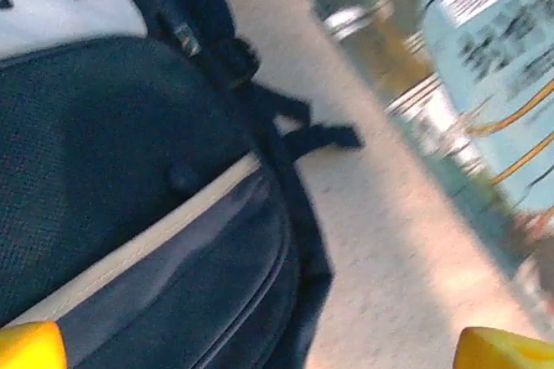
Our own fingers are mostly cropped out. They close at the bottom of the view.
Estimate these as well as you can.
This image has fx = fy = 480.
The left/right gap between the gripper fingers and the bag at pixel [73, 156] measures 8.1 cm left.
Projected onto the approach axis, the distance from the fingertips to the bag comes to 12.2 cm.
